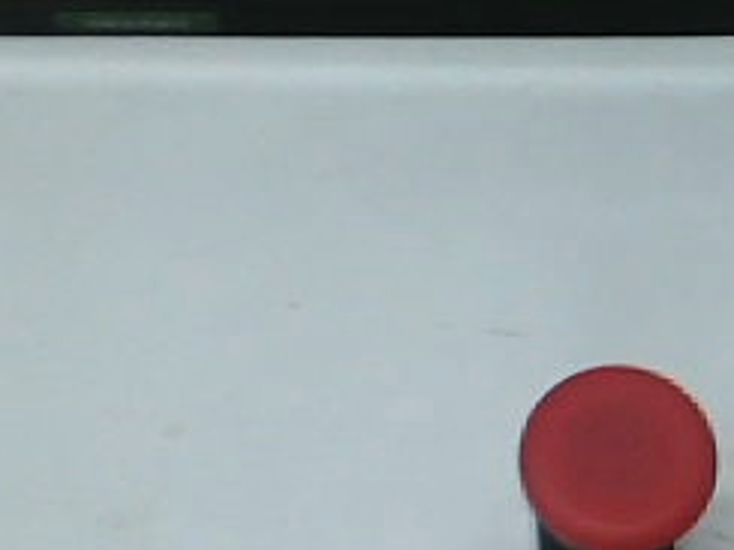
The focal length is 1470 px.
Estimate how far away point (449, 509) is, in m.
0.357
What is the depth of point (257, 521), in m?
0.354
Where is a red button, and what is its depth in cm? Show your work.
Pixel: (621, 452)
Edge pixels: (521, 462), (714, 462)
Apparent size = 714 - 521 = 193 px
Actual size ≈ 3.7 cm
Distance = focal length × actual size / apparent size = 1470 × 3.7 / 193 = 28.2 cm
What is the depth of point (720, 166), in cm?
40.3
